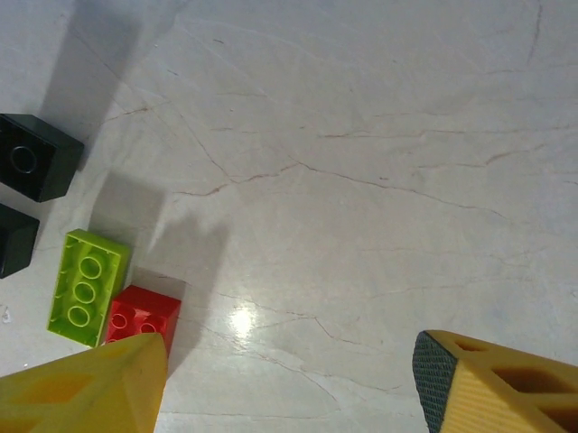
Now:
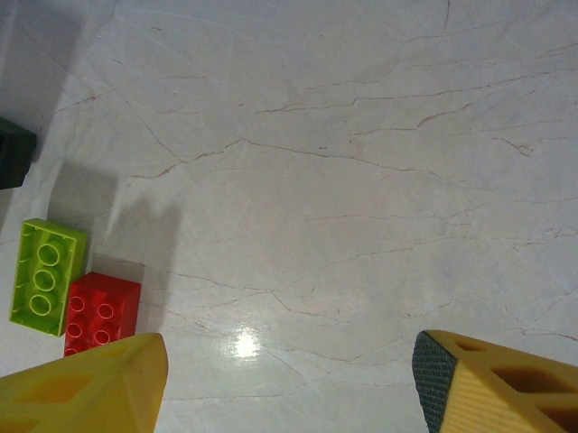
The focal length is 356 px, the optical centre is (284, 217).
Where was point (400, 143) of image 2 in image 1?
[465, 180]
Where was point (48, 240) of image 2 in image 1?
[89, 252]
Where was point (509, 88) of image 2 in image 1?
out of view
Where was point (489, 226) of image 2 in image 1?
[547, 270]
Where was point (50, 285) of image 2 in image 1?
[89, 297]
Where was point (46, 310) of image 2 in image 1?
[84, 322]
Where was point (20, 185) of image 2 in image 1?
[64, 194]
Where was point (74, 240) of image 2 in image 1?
[118, 255]
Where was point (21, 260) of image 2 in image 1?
[62, 271]
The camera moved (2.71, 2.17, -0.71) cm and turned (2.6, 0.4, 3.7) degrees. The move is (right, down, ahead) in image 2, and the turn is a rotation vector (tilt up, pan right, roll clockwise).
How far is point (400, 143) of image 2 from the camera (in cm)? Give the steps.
Same point in image 1: (465, 180)
Lens distortion: small
Corrected for the turn = (465, 180) rotated by (-2.6, -0.4, -3.7) degrees = (459, 185)
Parallax in x = 459 − 400 = 59 px
Pixels from centre = 459 − 284 = 175 px
Depth = (focal length × move right − pixels from centre × move ahead) / parallax = (356 × 2.71 − 175 × (-0.71)) / 59 = (964.76 − (-124.25)) / 59 = 1089.01 / 59 = 18.5 cm
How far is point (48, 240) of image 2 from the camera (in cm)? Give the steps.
Same point in image 1: (89, 252)
Lens distortion: small
Corrected for the turn = (89, 252) rotated by (-2.6, -0.4, -3.7) degrees = (88, 281)
Parallax in y = 281 − 240 = 41 px
Pixels from centre = 281 − 217 = 64 px
Depth = (focal length × move down − pixels from centre × move ahead) / parallax = (356 × 2.17 − 64 × (-0.71)) / 41 = (772.52 − (-45.44)) / 41 = 817.96 / 41 = 20.0 cm
